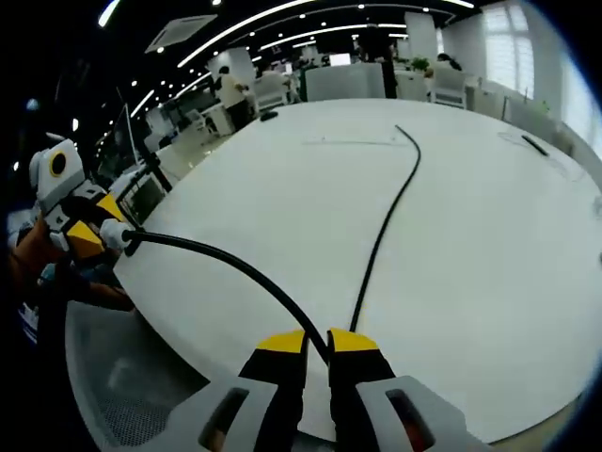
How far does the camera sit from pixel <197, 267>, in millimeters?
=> Roughly 308 mm.
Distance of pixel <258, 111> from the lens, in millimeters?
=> Its depth is about 2617 mm.
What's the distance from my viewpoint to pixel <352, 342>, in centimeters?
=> It's 8.6 cm away.
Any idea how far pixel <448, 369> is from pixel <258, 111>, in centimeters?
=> Approximately 336.5 cm.
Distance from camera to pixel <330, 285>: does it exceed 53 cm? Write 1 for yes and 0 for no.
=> 0
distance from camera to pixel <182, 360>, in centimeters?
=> Maybe 20.0 cm.
